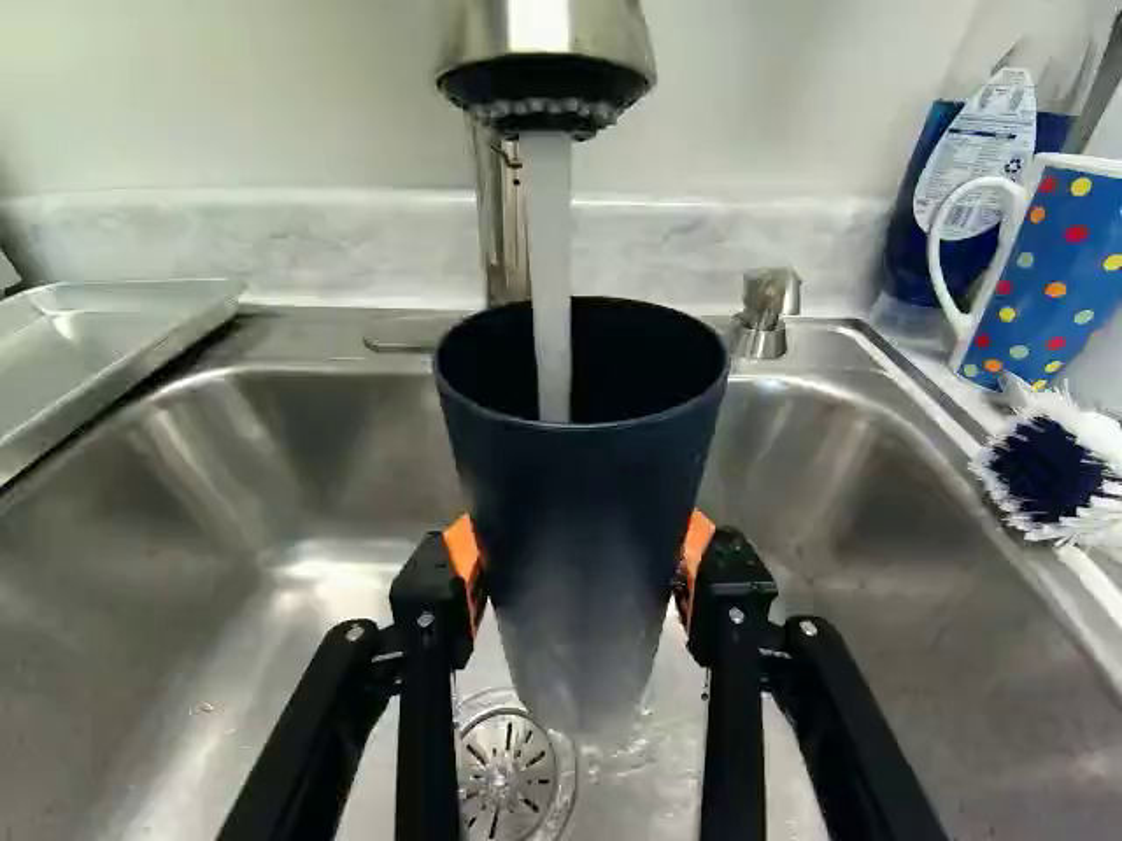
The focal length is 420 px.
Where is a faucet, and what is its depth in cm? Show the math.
Location: (774, 289)
Endpoints: (752, 358), (778, 269)
Size in the image = √((778 - 752)² + (358 - 269)²) = 93 px
Real size ≈ 6.7 cm
Distance from the camera = focal length × real size / size in the image = 420 × 6.7 / 93 = 30.3 cm
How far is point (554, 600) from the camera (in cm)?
10.6
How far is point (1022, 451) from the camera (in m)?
0.201
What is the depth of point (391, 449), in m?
0.351
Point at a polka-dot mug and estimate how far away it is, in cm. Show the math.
Location: (1049, 288)
Endpoints: (1024, 176), (1024, 381)
Size in the image = 381 - 176 = 205 px
Real size ≈ 13.2 cm
Distance from the camera = focal length × real size / size in the image = 420 × 13.2 / 205 = 27.0 cm
